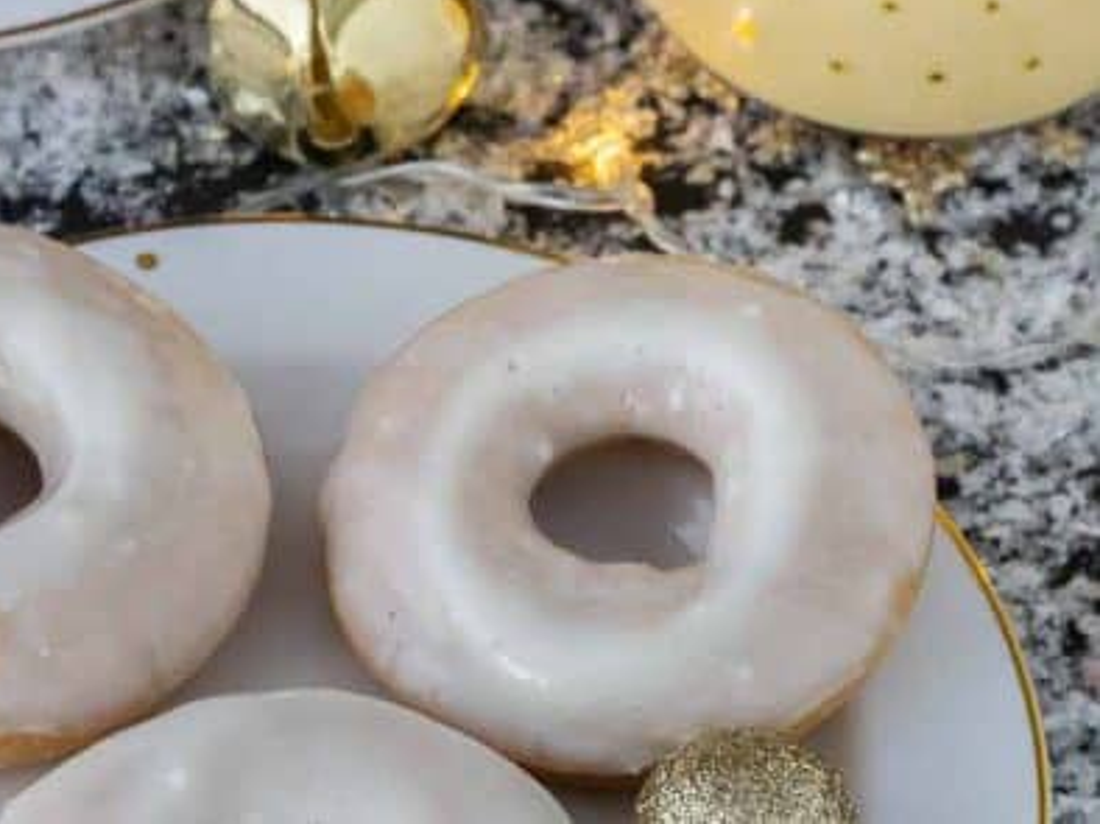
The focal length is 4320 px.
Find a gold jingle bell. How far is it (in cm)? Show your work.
Location: (342, 40)
Opposite edges: (210, 32), (481, 48)
Size in pixels = sqrt((481 - 210)^2 + (48 - 32)^2) = 271 px
Actual size ≈ 3.9 cm
Depth = focal length * actual size / size in pixels = 4320 * 3.9 / 271 = 62.2 cm
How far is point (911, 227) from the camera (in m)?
0.627
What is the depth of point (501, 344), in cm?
55.5
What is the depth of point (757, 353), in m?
0.550
